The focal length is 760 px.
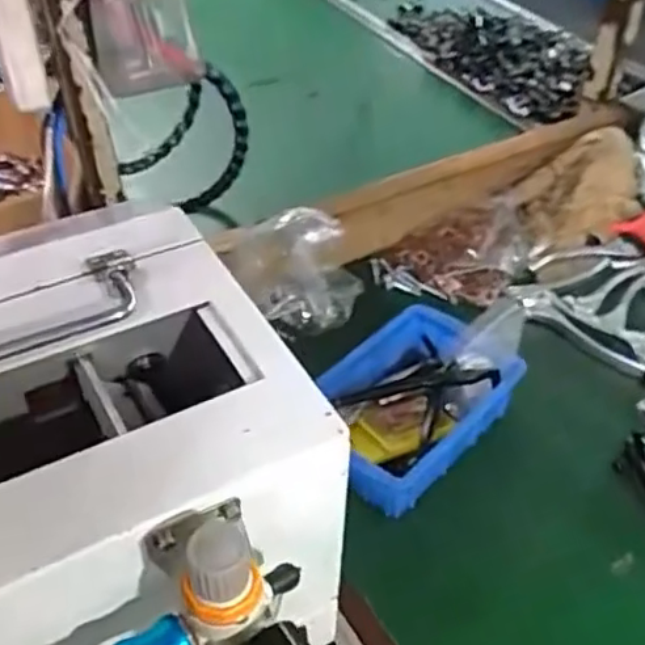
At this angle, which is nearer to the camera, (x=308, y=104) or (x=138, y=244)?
(x=138, y=244)

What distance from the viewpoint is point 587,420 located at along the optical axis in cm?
70.5

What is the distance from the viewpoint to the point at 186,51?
635mm

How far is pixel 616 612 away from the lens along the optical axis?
595 millimetres

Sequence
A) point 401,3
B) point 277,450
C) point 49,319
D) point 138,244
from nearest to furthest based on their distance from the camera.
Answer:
1. point 277,450
2. point 49,319
3. point 138,244
4. point 401,3

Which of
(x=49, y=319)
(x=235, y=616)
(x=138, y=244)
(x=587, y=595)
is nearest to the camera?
(x=235, y=616)

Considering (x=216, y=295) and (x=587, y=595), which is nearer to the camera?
(x=216, y=295)

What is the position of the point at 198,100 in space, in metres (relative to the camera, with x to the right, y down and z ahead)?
(-0.150, -0.268, 0.944)

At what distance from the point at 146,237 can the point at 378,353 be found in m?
0.298

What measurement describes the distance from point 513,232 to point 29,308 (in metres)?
0.598

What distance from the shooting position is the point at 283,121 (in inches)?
44.44

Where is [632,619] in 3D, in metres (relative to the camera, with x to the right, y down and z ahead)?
(0.248, 0.237, 0.588)

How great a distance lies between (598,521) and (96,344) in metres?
0.445

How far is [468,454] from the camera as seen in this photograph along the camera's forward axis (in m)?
0.687

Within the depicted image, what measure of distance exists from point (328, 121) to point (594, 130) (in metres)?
0.385

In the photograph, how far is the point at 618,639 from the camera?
1.922ft

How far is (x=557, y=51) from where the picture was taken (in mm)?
1239

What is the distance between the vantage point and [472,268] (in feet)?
2.774

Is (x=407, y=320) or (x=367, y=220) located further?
(x=367, y=220)

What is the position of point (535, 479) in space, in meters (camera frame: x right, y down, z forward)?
(0.189, 0.139, 0.662)

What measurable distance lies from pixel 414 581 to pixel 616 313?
377 mm

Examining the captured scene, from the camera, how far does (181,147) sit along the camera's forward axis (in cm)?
96.2

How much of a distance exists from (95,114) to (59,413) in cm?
28.9
